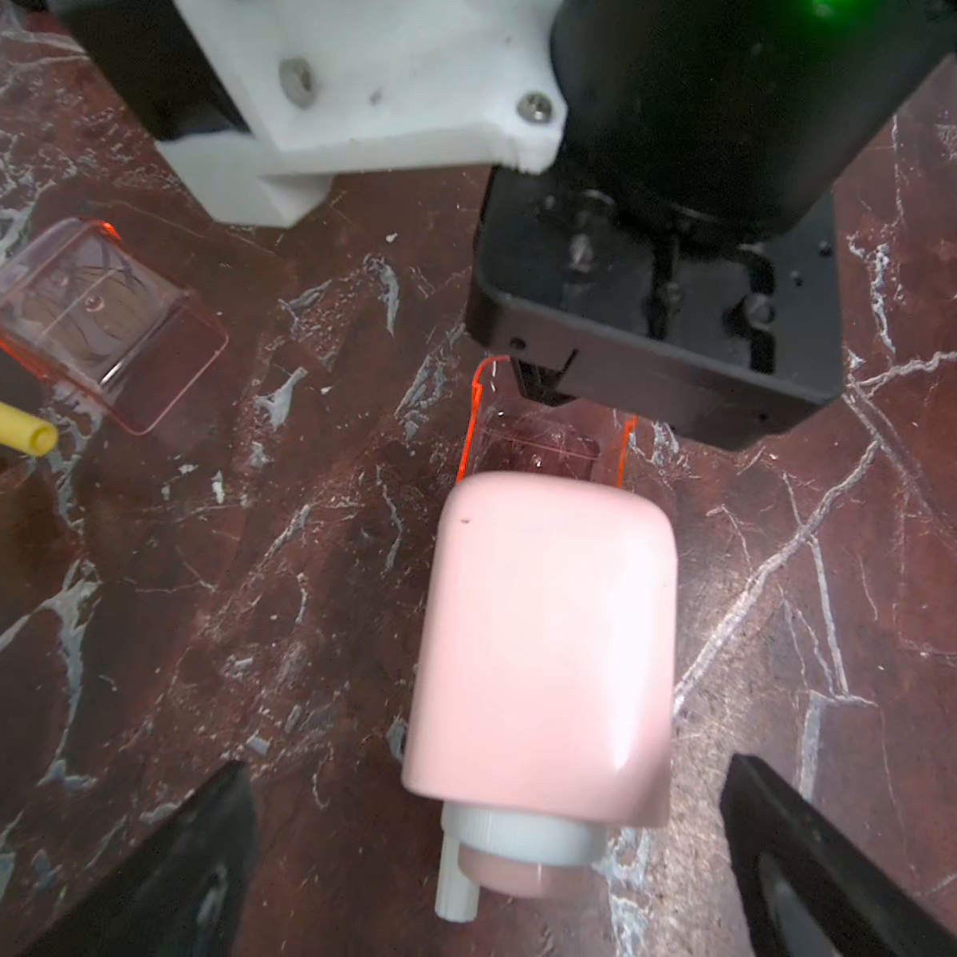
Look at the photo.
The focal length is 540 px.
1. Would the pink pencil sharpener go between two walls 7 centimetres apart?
Yes.
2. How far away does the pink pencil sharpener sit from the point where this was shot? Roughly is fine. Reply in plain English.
Somewhere near 11 centimetres.
